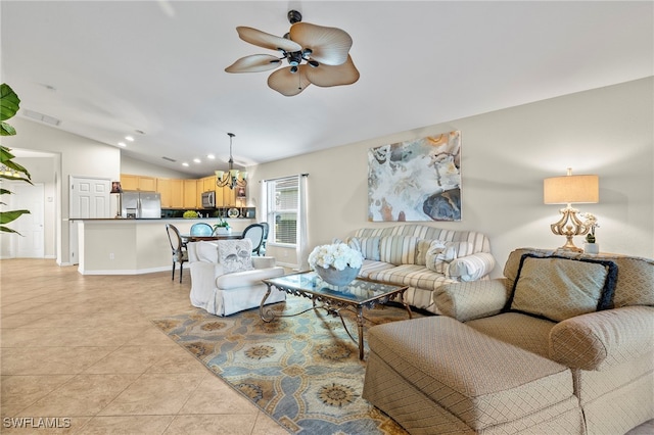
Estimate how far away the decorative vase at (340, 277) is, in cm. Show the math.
Edges: (314, 270), (359, 272)
Real span ≈ 37.8 cm
Apparent span = √((359 - 314)² + (272 - 270)²) = 45 px
Focal length ≈ 300 px
Depth = focal length × real span / apparent span = 300 × 37.8 / 45 = 252.0 cm
